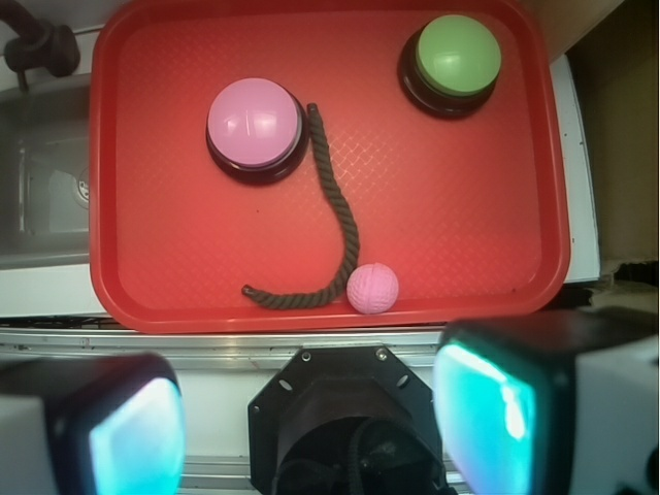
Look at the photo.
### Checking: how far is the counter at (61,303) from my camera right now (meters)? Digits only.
0.292

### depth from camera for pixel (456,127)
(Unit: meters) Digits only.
0.304

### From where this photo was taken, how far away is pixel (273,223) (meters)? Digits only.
0.298

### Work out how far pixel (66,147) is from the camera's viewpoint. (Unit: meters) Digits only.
0.300

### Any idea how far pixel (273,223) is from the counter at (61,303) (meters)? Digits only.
0.205

